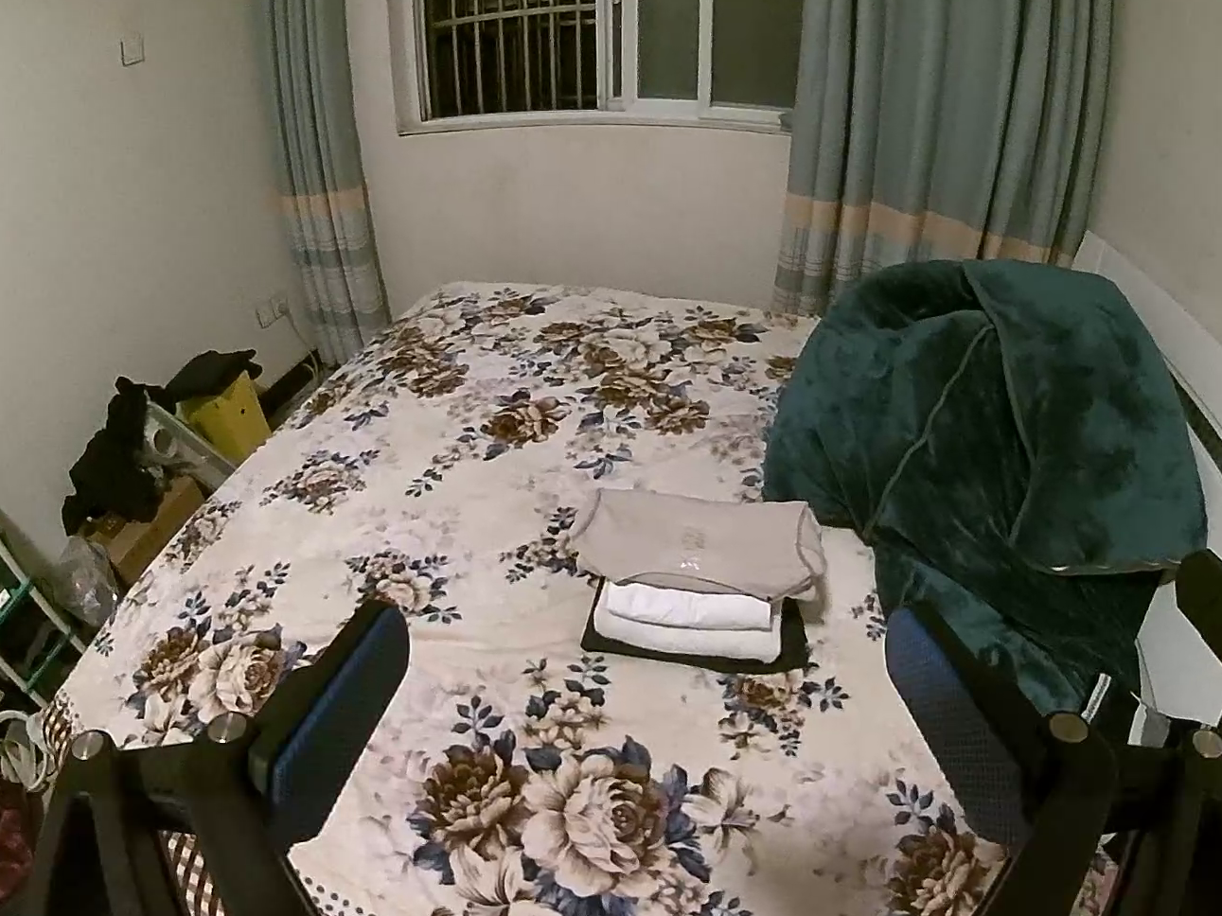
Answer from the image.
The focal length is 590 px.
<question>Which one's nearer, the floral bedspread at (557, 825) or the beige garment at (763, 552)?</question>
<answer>I'd say the floral bedspread.</answer>
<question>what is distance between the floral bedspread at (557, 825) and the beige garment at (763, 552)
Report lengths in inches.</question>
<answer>My estimate is 16.6 in.</answer>
